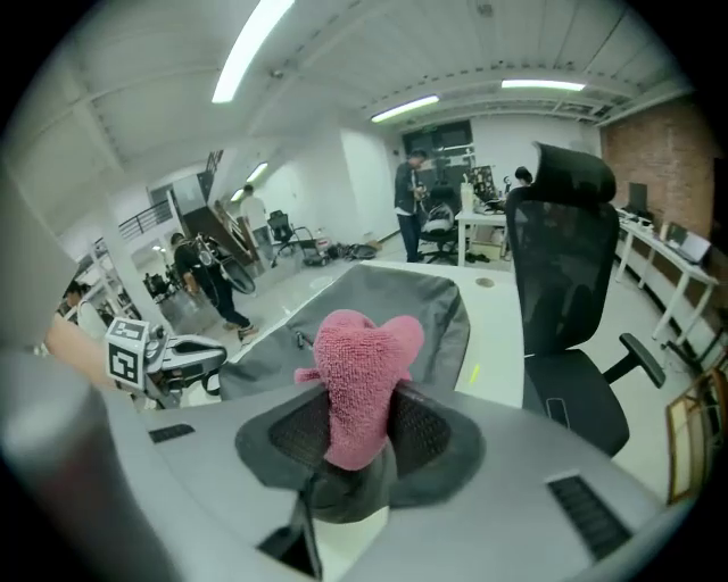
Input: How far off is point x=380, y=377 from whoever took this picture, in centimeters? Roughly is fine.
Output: 7 centimeters.
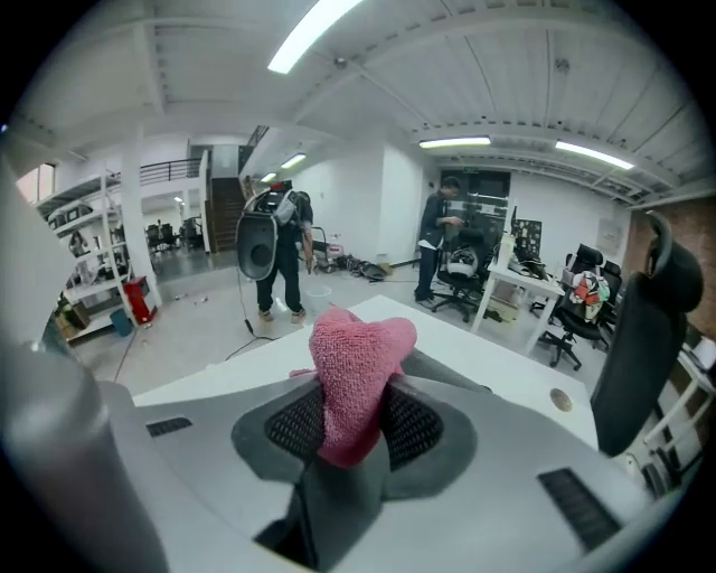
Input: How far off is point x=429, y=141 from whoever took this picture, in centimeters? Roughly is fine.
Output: 216 centimeters.
